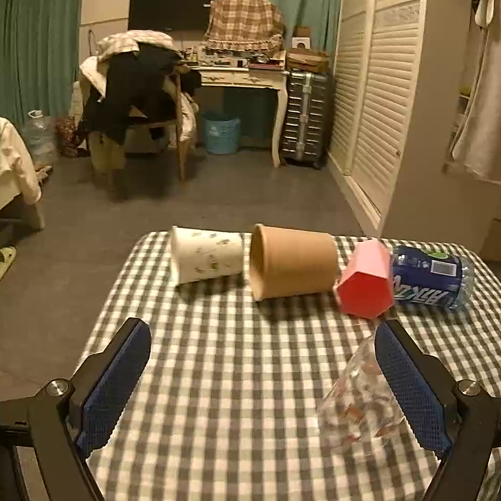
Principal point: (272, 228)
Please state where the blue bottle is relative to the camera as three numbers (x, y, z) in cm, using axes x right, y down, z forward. [19.9, 5.1, 35.2]
